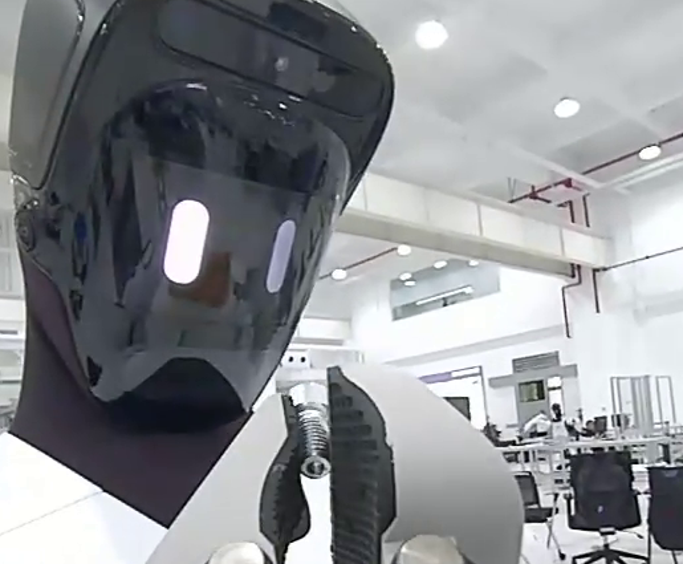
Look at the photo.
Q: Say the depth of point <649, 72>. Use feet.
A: The camera is separated from point <649, 72> by 18.3 feet.
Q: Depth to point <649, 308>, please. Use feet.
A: The depth at point <649, 308> is 23.4 feet.
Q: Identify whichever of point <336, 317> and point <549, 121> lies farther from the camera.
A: In terms of distance to the camera, between point <336, 317> and point <549, 121> the larger belongs to point <336, 317>.
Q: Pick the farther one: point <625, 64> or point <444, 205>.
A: Measured from the camera, the farther of point <625, 64> and point <444, 205> is point <444, 205>.
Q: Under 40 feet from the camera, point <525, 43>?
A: yes
